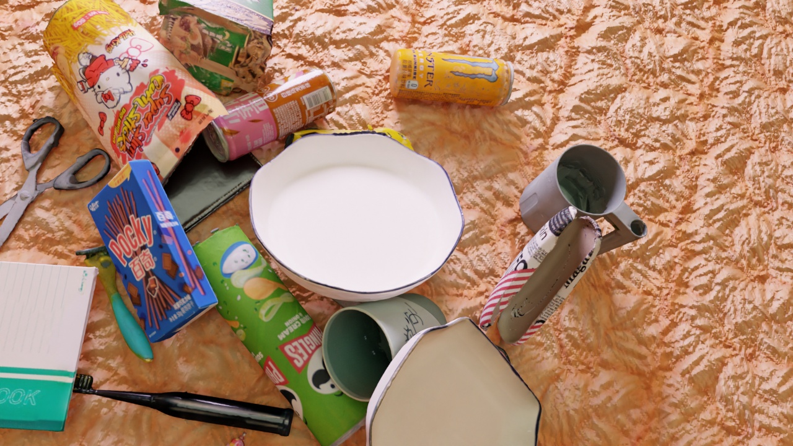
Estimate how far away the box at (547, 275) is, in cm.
60.4
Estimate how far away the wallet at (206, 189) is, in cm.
62.1
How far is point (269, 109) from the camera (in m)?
0.599
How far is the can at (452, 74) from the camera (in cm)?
69.8
